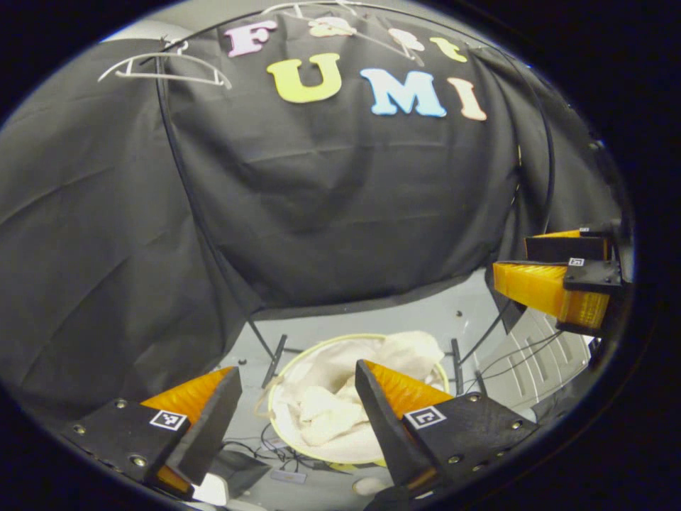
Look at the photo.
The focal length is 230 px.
d(the point at x=135, y=242, the point at x=230, y=249) (inches): 17.7
farther object (the point at x=132, y=155 | the point at x=230, y=249): point at x=230, y=249
more distant of the point at x=135, y=242 / the point at x=264, y=370: point at x=264, y=370
nearest to cam (the point at x=389, y=299|the point at x=191, y=130): point at x=191, y=130
Distance (the point at x=201, y=237, the point at x=191, y=130) (inches): 21.2
the point at x=201, y=237 depth (from camera) (inches): 33.3
